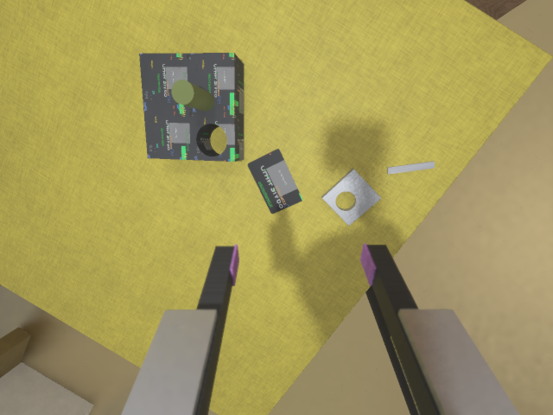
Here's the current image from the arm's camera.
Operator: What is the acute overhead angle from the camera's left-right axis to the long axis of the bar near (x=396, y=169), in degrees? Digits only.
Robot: 9
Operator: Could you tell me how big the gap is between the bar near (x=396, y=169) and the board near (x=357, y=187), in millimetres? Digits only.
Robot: 29
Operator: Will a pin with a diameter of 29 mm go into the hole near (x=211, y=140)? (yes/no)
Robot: Yes
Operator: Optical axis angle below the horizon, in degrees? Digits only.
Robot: 75
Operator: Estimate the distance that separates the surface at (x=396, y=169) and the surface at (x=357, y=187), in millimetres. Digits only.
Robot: 59
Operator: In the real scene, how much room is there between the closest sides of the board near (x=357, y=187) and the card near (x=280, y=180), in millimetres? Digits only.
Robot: 28
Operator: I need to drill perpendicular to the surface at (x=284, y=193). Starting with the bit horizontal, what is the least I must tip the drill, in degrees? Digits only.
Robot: 90
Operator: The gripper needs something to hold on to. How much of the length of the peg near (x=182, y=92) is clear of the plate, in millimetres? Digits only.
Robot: 63
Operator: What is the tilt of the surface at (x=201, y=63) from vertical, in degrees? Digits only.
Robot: 90
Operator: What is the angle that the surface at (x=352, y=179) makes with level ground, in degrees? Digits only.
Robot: 0
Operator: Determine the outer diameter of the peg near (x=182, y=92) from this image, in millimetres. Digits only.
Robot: 25
